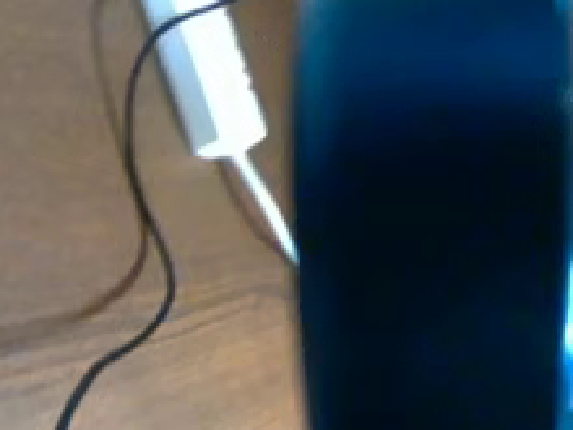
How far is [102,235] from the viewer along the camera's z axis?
19.02 inches

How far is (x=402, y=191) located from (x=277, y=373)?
537 millimetres

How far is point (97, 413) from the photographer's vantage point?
44.0 centimetres

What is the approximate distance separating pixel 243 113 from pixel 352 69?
0.54 m

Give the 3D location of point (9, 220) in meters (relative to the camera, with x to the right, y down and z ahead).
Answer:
(-0.129, 0.004, 0.436)

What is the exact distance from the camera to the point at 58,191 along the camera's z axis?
1.539 feet

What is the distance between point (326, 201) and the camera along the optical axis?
0.173ft

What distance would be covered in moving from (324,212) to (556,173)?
0.01m

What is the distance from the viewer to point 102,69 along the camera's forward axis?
20.83 inches

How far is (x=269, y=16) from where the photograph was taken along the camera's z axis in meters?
0.73

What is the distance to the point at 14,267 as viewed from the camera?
429 millimetres

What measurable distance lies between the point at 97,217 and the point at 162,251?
0.05 m

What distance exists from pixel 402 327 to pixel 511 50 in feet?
0.06

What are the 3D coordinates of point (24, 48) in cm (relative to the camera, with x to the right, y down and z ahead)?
(-13.2, -8.5, 48.3)

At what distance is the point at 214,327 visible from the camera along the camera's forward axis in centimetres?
53.7

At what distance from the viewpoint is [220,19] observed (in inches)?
23.68

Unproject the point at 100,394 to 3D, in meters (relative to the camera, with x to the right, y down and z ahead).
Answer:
(-0.091, 0.091, 0.443)

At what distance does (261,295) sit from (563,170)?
0.54 metres
